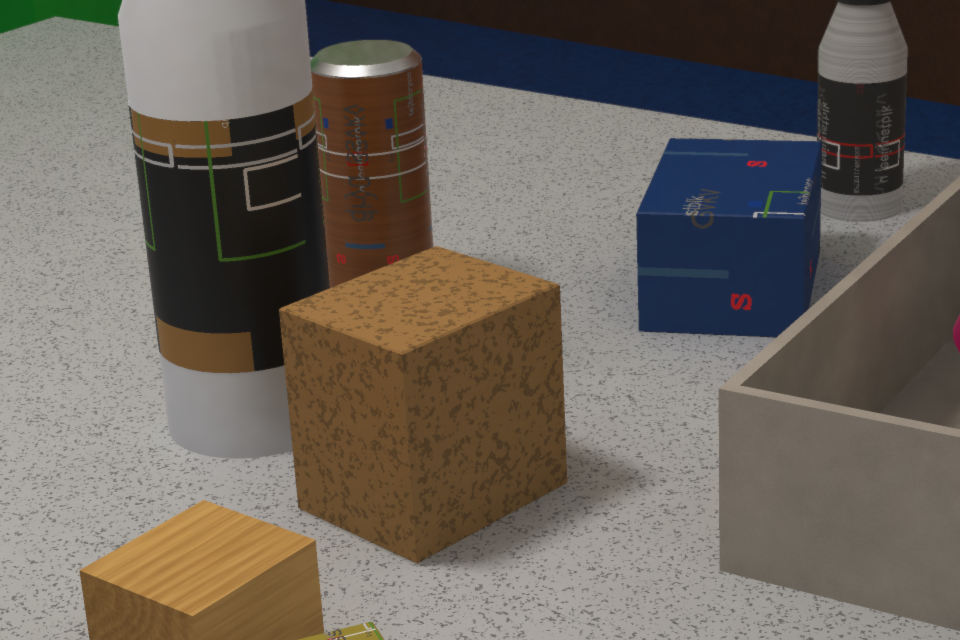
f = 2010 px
Q: From where this photo was taken, how far away is the box located at (426, 399)?
[A] 74.7 centimeters
[B] 52.8 centimeters
[C] 105.8 centimeters
A: A
Q: Depth estimate for the surface at (637, 149), please.
[A] 121.4 centimeters
[B] 64.3 centimeters
[C] 34.1 centimeters
[D] 18.1 centimeters
A: A
Q: I'd like the distance from the camera to the can located at (371, 155).
[A] 57.5 centimeters
[B] 151.7 centimeters
[C] 93.4 centimeters
[D] 246.6 centimeters
A: C
Q: Between the can located at (371, 155) and the box located at (426, 399), how far is it?
[A] 4.9 centimeters
[B] 10.3 centimeters
[C] 21.6 centimeters
[D] 2.3 centimeters
A: C
Q: Is the surface at (736, 89) or is the surface at (221, 183) the farther one from the camera?
[A] the surface at (221, 183)
[B] the surface at (736, 89)
A: B
Q: What is the depth value of the surface at (301, 149)?
[A] 54.9 centimeters
[B] 82.4 centimeters
[C] 123.8 centimeters
A: B
Q: Which one's nearer, the surface at (197, 433) or the surface at (494, 182)?
[A] the surface at (494, 182)
[B] the surface at (197, 433)
A: B
Q: What distance separates the surface at (515, 246) from the camera?
[A] 107.3 centimeters
[B] 478.5 centimeters
[C] 226.6 centimeters
[D] 50.8 centimeters
A: A
